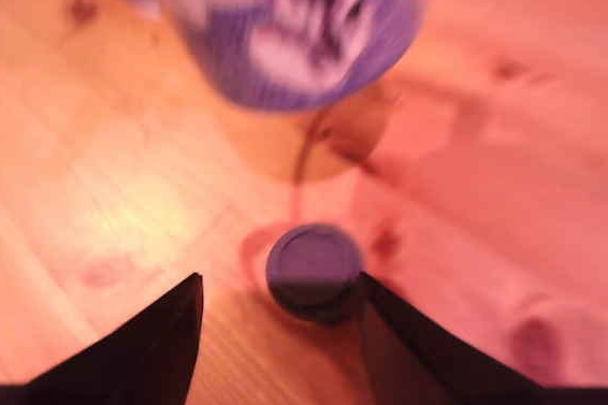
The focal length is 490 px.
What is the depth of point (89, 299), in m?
0.239
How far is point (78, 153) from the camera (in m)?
0.293
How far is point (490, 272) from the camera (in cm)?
20.1
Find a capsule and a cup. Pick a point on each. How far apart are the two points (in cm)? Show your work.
Capsule: at (314, 266), depth ≈ 18.0 cm
Cup: at (275, 12), depth ≈ 12.4 cm
Offset across the image ≈ 7.6 cm
Depth offset = 18.0 - 12.4 = 5.6 cm
Straight-line distance = √(offset across the image² + depth offset²) = √(7.6² + 5.6²) = 9.4 cm
